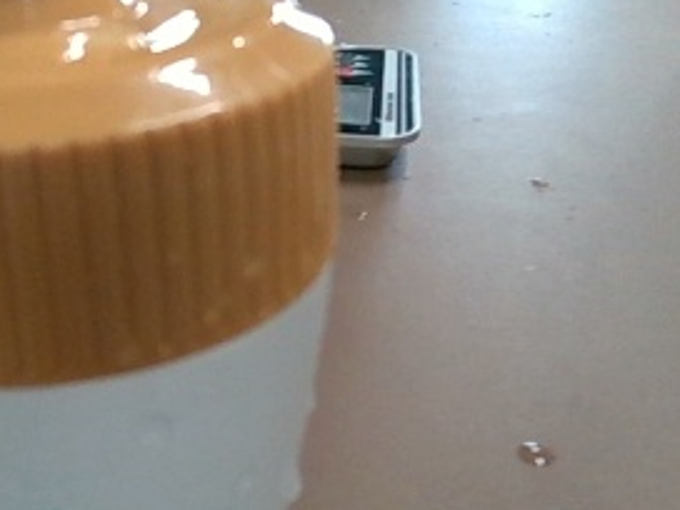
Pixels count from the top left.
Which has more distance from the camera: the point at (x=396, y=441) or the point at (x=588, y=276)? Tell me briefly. Looks like the point at (x=588, y=276).
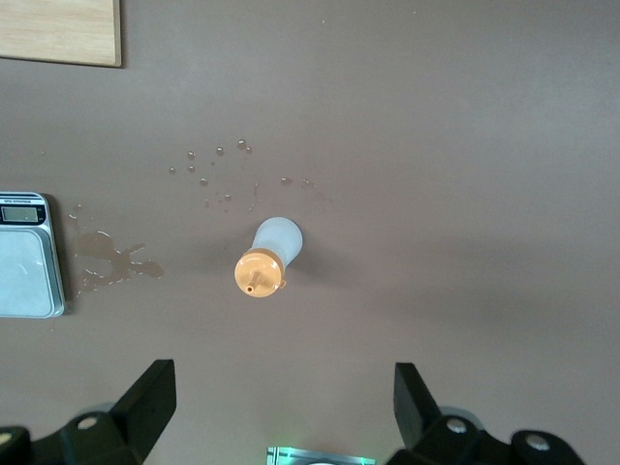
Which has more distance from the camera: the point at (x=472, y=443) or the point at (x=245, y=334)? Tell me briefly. Looks like the point at (x=245, y=334).
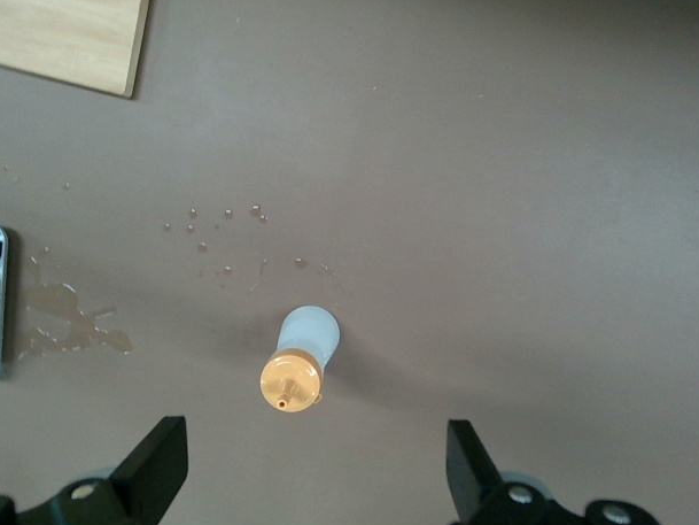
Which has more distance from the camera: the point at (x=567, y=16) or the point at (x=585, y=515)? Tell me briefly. Looks like the point at (x=567, y=16).
